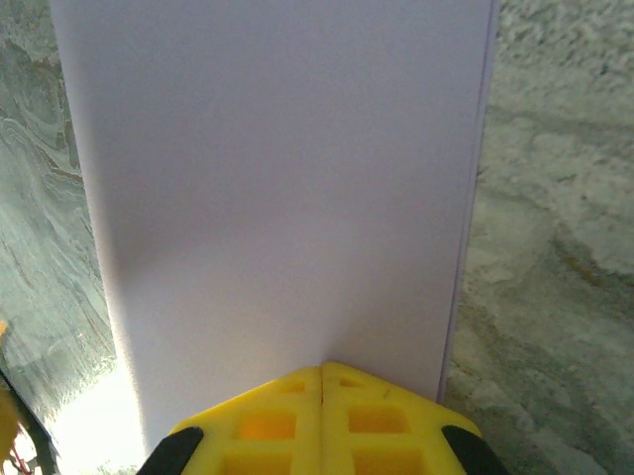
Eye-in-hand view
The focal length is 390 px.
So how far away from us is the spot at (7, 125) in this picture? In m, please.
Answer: about 0.189 meters
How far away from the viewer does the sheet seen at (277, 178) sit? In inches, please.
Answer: about 3.3 inches
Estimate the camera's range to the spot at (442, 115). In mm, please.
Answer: about 61 millimeters
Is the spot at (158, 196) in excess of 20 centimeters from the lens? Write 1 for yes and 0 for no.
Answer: 0
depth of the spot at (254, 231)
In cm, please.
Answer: about 9.4 centimeters
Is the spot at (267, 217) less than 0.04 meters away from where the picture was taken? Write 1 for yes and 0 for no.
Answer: 0
